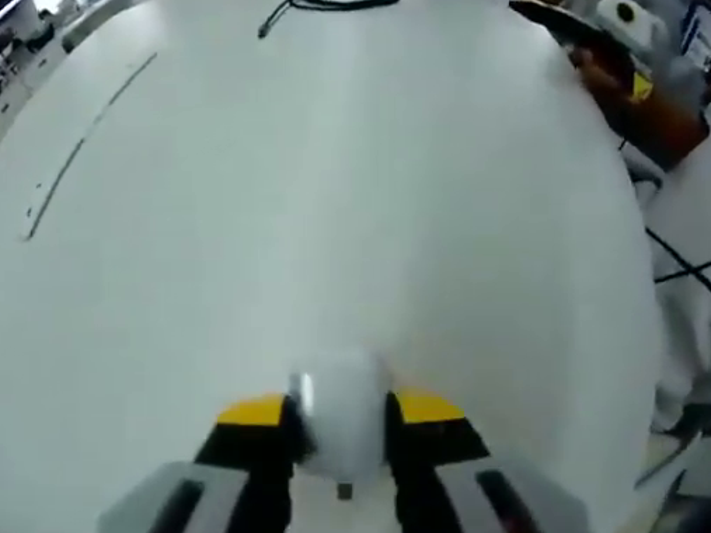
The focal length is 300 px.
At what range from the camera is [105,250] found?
0.152 meters

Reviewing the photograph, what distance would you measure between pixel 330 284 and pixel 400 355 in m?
0.050

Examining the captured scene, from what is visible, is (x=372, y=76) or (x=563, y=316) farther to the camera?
(x=372, y=76)

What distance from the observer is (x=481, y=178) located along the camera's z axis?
171 mm

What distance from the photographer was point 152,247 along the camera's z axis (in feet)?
0.502

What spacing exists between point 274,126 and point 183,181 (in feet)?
0.245

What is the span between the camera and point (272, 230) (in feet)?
0.515

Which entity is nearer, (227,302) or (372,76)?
(227,302)

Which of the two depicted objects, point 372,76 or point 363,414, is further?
point 372,76

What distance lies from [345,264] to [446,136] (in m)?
0.116

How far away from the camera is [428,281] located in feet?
0.486

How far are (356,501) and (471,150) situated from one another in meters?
0.219

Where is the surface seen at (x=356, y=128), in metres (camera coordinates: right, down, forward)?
(0.002, -0.093, 0.184)

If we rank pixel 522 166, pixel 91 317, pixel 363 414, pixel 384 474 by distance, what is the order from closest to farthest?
pixel 363 414 < pixel 384 474 < pixel 91 317 < pixel 522 166

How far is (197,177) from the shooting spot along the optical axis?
17.1 cm

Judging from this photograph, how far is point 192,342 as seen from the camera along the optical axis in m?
0.135

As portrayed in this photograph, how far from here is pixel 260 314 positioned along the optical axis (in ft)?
0.463

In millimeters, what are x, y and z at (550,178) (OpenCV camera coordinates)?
(144, -62, 175)

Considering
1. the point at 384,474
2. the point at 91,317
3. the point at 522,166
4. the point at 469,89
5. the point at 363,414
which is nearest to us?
the point at 363,414

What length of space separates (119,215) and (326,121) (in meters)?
0.166

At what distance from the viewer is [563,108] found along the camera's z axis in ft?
0.683

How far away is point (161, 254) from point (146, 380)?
0.077 m

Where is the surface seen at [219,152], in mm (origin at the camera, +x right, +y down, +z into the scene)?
(-94, -79, 178)
